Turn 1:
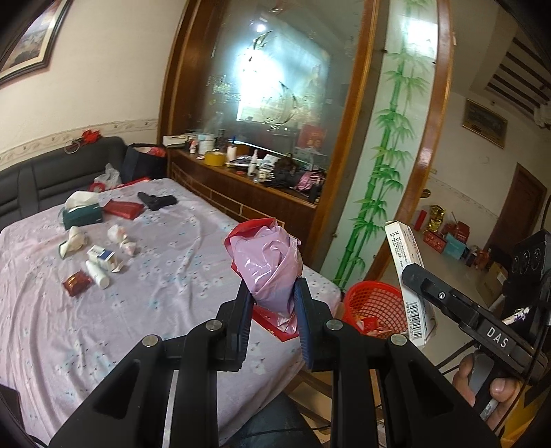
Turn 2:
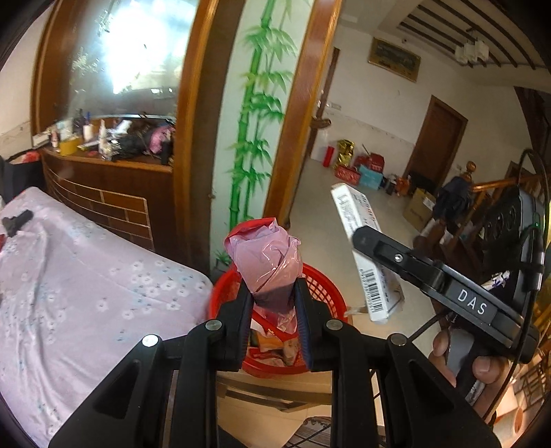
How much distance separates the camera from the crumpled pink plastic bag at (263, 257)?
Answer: That's 11.1cm.
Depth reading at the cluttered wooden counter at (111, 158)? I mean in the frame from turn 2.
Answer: It's about 46.3cm away.
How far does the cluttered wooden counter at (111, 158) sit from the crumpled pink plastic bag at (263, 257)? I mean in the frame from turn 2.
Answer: About 63.4cm apart.
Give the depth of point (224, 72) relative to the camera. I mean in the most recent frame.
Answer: I'd say 43.5cm.
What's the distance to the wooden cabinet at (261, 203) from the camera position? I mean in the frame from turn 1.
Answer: Depth: 84.1cm.
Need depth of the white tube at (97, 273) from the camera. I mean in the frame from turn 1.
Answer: 32.3cm from the camera.
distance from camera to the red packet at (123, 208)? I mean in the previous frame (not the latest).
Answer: It's roughly 59.3cm from the lens.
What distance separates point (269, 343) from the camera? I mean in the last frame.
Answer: 34.7cm.
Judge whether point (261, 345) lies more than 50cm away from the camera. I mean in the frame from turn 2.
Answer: Nope
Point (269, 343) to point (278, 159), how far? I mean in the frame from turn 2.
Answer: Close to 35.9cm.
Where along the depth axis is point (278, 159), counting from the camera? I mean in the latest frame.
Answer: The depth is 41.9cm.
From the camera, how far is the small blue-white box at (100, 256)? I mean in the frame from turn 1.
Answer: 36.4cm, roughly.
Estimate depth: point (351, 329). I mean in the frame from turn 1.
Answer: The depth is 7.3cm.
